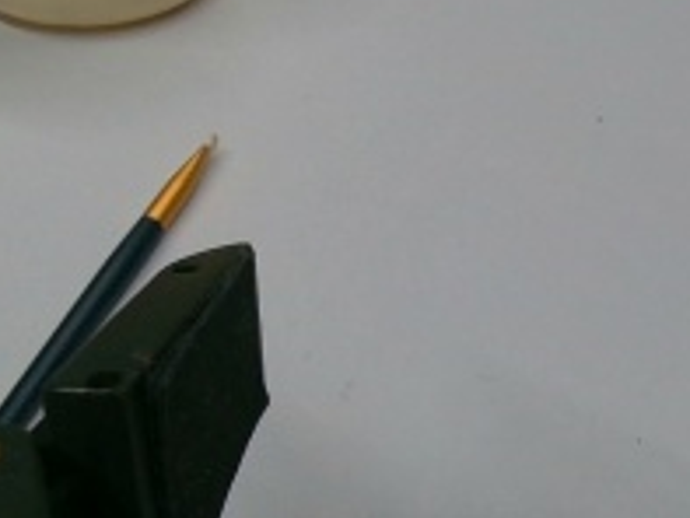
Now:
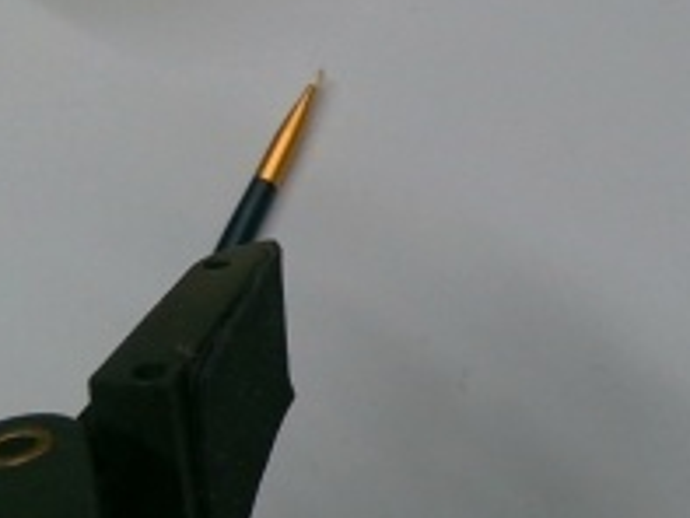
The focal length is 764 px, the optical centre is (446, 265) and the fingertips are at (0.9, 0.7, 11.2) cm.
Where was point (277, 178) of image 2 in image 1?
[164, 220]
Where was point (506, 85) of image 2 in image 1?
[394, 152]
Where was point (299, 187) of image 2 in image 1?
[186, 231]
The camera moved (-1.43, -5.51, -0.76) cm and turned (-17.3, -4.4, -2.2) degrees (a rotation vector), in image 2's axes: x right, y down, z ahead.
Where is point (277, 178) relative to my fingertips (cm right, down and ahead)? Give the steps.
Match in image 1: (164, 220)
Lens distortion: small
Corrected for the turn = (164, 220) rotated by (17.3, 4.4, 2.2) degrees = (219, -29)
Disparity in y = -29 - 178 = -207 px
Pixels from centre = -29 - 265 = -294 px
Depth = (focal length * move down - pixels from centre * move ahead) / disparity = (764 * (-5.51) - (-294) * (-0.76)) / (-207) = (-4209.64 - 223.44) / (-207) = -4433.08 / (-207) = 21.4 cm
Right of the camera = (x - centre x) * depth / focal length = (277 - 446) * 21.4 / 764 = -4.7 cm
Down from the camera = (y - centre y) * depth / focal length = (178 - 265) * 21.4 / 764 = -2.4 cm
Offset = (right, down, depth) - fingertips = (-4.7, -2.4, 21.4) - (0.9, 0.7, 11.2) = (-5.6, -3.1, 10.2) cm
Between the fingers? no
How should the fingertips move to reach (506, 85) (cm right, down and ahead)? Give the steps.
Match in image 1: (394, 152)
Lens distortion: small
Corrected for the turn = (394, 152) rotated by (17.3, 4.4, 2.2) degrees = (461, -103)
Disparity in y = -103 - 85 = -188 px
Pixels from centre = -103 - 265 = -368 px
Depth = (focal length * move down - pixels from centre * move ahead) / disparity = (764 * (-5.51) - (-368) * (-0.76)) / (-188) = (-4209.64 - 279.68) / (-188) = -4489.32 / (-188) = 23.9 cm
Right of the camera = (x - centre x) * depth / focal length = (506 - 446) * 23.9 / 764 = 1.9 cm
Down from the camera = (y - centre y) * depth / focal length = (85 - 265) * 23.9 / 764 = -5.6 cm
Offset = (right, down, depth) - fingertips = (1.9, -5.6, 23.9) - (0.9, 0.7, 11.2) = (1.0, -6.3, 12.7) cm
Between the fingers? no
